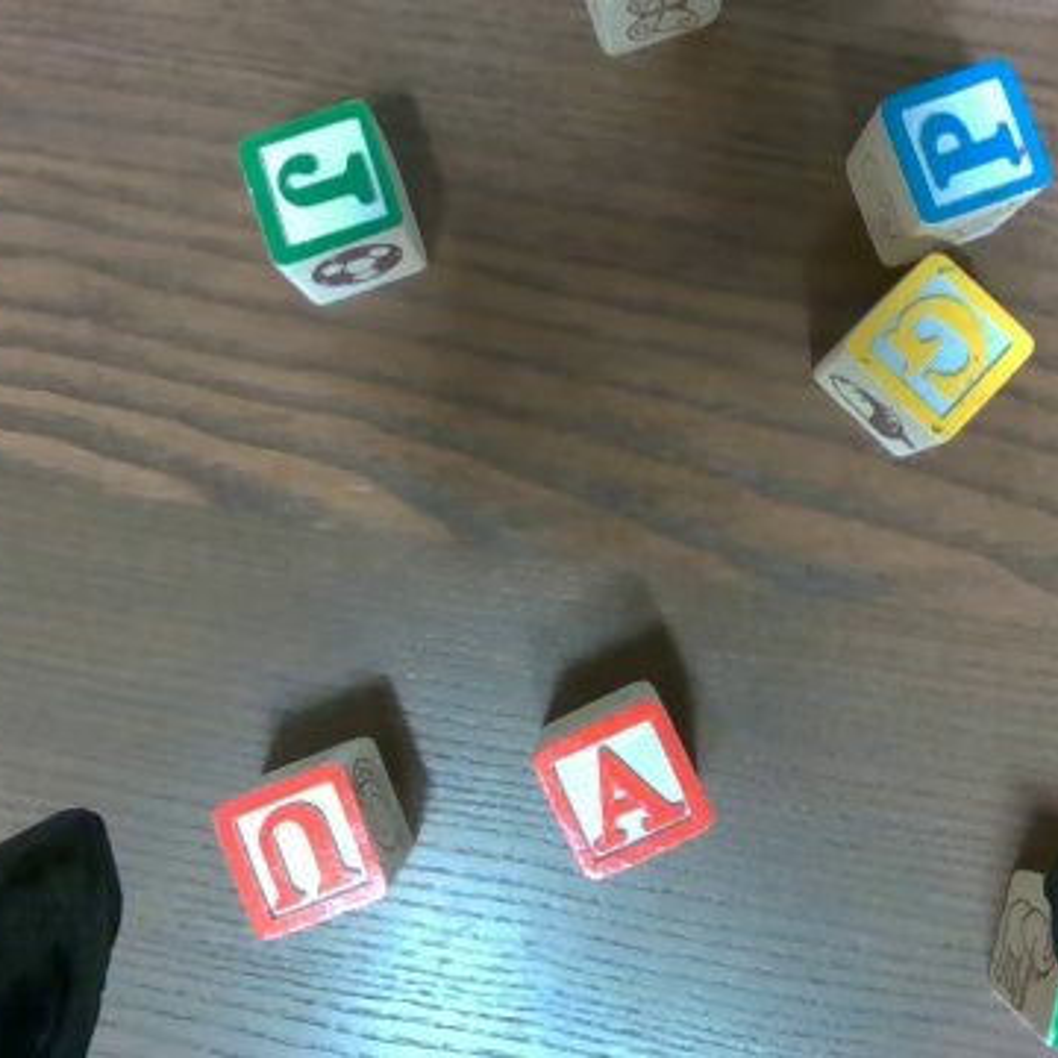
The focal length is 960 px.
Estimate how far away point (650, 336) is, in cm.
23.2
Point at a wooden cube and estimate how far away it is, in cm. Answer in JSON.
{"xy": [315, 833], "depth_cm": 19.9}
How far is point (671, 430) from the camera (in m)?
0.231
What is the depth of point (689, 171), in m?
0.233
